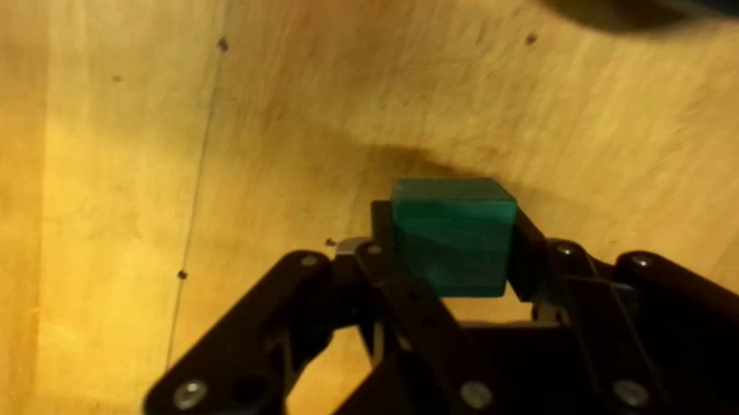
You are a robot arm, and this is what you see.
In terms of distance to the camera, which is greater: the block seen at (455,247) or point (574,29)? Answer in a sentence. It's point (574,29).
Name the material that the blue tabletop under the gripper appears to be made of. The tabletop isn't blue; it's yellowish-brown and looks like wood.
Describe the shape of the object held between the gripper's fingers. Roughly a cube.
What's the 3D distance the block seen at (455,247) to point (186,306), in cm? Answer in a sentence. I get 16.8 centimetres.
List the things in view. A black gripper, a green block, a wood-look surface with small dark dots and a thin line, and a blurry dark object at the top right edge are in view.
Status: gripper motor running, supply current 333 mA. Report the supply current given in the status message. The supply current is 333 mA.
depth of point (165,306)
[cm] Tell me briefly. Estimated at 24.1 centimetres.
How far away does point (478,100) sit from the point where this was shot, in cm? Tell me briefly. Estimated at 20.4 centimetres.
